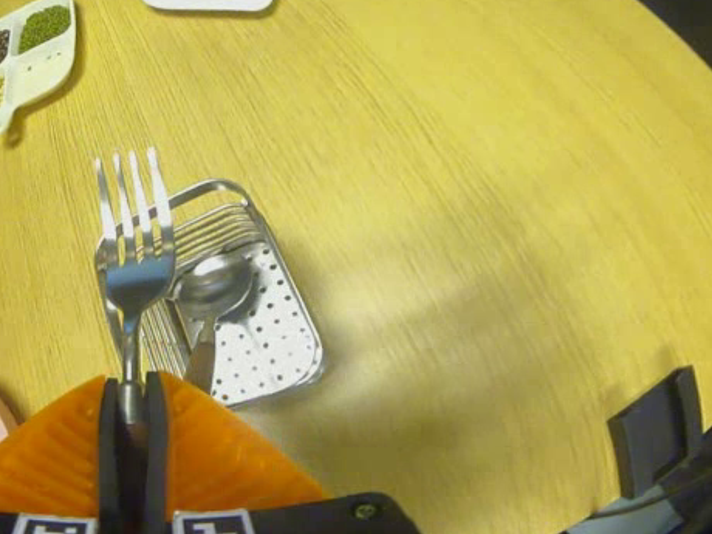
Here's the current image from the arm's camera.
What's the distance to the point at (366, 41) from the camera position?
About 34 cm.
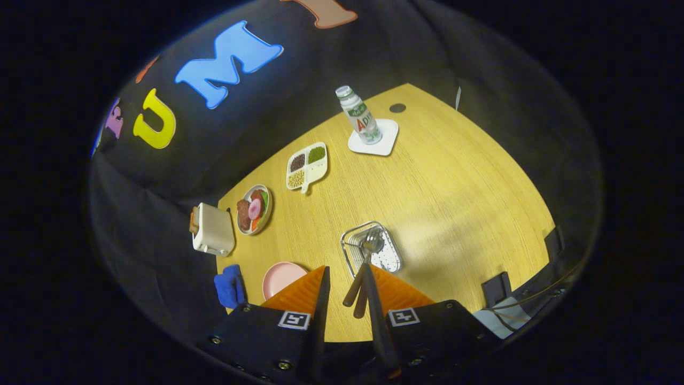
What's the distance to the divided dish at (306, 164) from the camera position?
About 54 cm.
